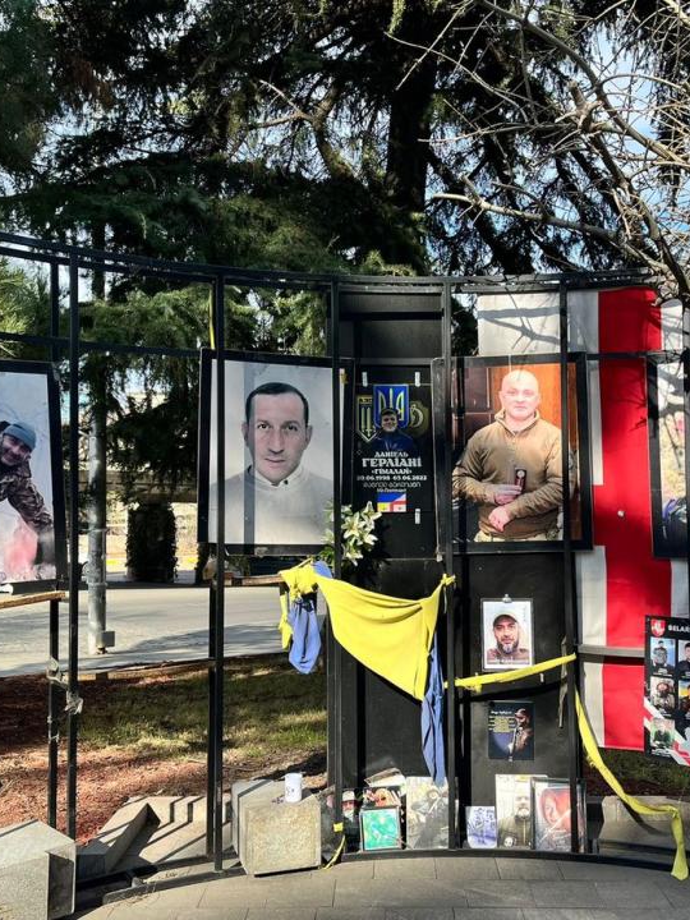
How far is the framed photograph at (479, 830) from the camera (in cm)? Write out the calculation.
Opposite edges: (482, 805), (482, 849)
True size ≈ 33.6 cm
Size in the image = 849 - 805 = 44 px
Focal length ≈ 980 px
Depth = focal length · true size / size in the image = 980 · 33.6 / 44 = 748.4 cm
